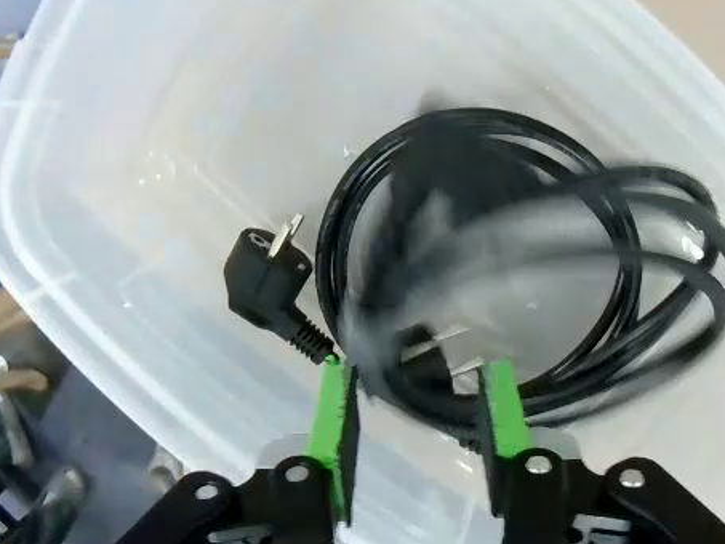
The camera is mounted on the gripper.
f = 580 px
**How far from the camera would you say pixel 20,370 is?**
About 156.9 centimetres.

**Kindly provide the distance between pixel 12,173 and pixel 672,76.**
About 23.9 centimetres.

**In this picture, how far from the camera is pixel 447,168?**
About 24.4 centimetres.

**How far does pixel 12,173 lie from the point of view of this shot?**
About 20.3 centimetres.

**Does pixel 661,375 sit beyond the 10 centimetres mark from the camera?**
Yes.

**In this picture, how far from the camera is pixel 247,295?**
About 25.4 centimetres.

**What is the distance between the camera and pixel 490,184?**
About 24.3 centimetres.

